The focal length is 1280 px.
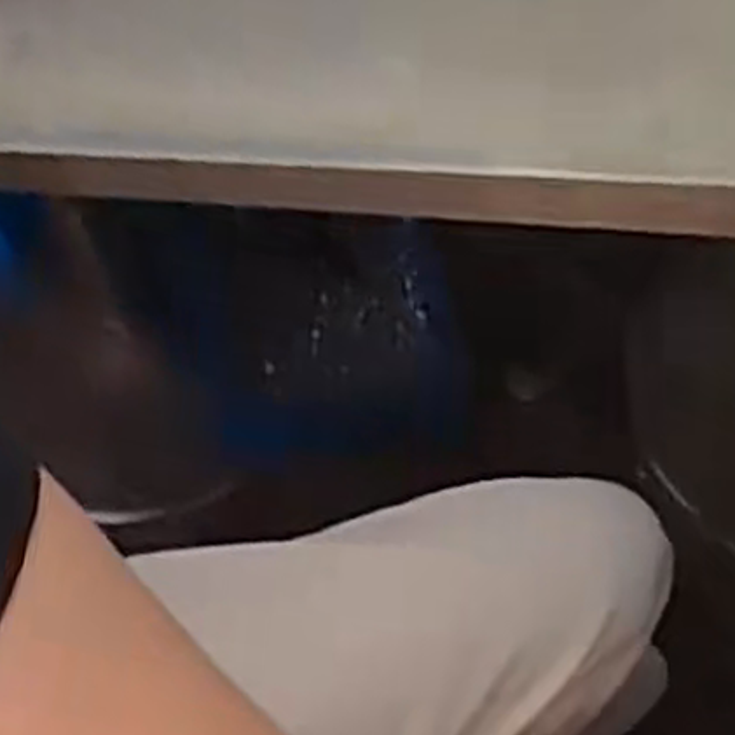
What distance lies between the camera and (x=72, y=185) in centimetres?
56.6

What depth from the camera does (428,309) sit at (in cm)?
127.5

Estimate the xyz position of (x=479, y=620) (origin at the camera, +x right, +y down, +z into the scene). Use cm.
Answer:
(5.4, 12.1, 62.1)

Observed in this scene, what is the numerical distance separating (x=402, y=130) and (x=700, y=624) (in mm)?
753

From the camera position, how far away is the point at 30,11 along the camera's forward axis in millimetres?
575

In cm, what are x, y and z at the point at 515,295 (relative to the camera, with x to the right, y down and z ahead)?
(14.4, -7.0, 124.7)

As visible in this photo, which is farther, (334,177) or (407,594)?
(407,594)

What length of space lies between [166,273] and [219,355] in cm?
10.2

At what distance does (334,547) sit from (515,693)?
11.2 centimetres

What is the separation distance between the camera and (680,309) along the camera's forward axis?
1193mm

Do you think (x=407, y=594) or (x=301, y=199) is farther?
(x=407, y=594)

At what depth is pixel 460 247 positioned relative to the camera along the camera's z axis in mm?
1235

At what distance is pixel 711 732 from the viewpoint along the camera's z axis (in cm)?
113.7

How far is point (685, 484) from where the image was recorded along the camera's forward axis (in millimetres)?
1251

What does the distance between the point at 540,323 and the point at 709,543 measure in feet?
0.85

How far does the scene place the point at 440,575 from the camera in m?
0.62

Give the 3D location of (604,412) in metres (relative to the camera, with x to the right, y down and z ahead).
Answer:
(0.233, 0.044, 1.265)

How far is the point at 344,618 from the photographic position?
63.4 cm

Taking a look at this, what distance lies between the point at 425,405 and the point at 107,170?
0.78 meters

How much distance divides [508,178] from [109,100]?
177 mm
